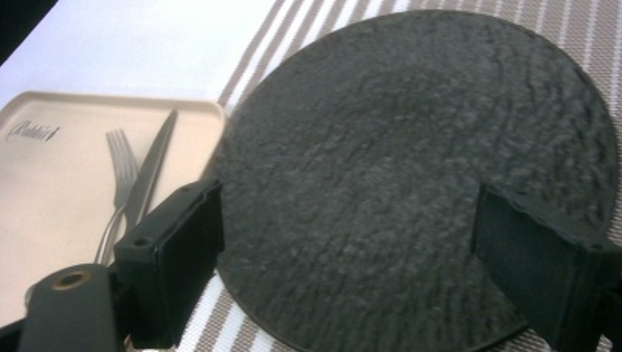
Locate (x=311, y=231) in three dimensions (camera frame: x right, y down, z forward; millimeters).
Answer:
(0, 31, 185)

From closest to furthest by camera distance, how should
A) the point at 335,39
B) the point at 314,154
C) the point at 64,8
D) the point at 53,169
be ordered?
the point at 314,154 → the point at 335,39 → the point at 53,169 → the point at 64,8

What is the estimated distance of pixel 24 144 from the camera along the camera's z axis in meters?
0.380

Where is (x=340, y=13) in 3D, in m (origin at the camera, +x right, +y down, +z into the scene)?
(0.025, -0.139, 0.285)

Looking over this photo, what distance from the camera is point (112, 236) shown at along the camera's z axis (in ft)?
0.840

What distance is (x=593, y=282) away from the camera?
6.2cm

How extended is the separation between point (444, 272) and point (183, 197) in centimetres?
11.6

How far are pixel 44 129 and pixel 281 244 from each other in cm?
35.5

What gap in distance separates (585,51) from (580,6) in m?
0.038

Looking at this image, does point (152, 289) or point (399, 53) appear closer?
point (152, 289)

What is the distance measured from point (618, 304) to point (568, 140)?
112 millimetres

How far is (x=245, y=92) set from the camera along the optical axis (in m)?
0.282

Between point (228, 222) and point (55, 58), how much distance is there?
457 mm

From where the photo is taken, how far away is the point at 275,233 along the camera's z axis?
7.50 inches

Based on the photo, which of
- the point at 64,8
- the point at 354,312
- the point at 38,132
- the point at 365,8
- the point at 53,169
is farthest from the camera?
the point at 64,8

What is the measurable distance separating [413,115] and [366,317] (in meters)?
0.113

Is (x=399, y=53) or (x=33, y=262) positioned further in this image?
(x=33, y=262)

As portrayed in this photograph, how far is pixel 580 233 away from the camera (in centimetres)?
6.5

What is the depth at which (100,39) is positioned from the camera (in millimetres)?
448

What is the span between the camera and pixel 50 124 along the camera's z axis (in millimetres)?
379

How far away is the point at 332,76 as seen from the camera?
0.230 meters

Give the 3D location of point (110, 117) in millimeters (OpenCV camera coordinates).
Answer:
(-200, -59, 339)

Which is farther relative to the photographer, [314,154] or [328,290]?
[314,154]
